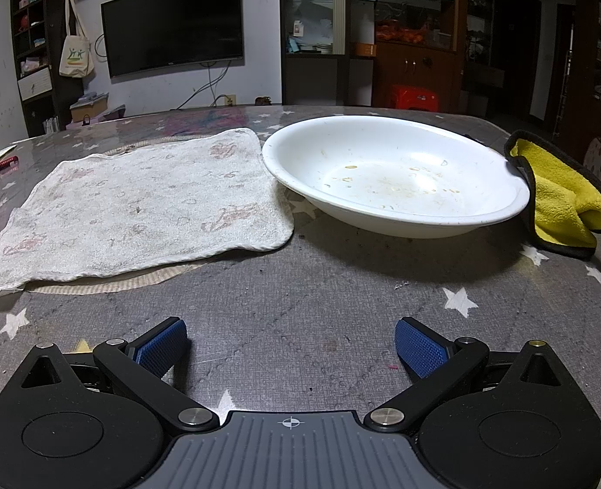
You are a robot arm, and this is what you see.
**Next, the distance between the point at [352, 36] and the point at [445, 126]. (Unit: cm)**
179.6 cm

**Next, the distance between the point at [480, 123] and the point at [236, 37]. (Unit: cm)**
196.2 cm

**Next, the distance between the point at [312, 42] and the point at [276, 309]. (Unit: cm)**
198.6 cm

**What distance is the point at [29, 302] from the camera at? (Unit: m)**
0.164 m

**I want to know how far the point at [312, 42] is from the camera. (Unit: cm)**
170.9 cm

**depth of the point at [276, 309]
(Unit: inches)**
6.9 in

